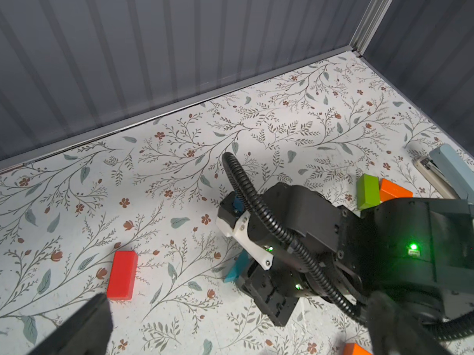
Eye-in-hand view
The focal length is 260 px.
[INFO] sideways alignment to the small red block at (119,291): Left by 16 cm.
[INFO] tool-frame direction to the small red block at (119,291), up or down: Down.
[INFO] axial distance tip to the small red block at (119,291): 18 cm.
